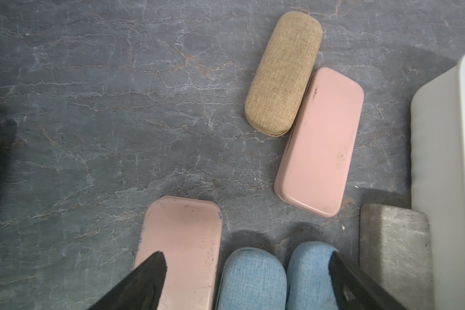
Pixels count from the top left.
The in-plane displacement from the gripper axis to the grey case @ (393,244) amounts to 16 cm right and 8 cm down.
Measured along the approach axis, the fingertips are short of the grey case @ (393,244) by 7 cm.
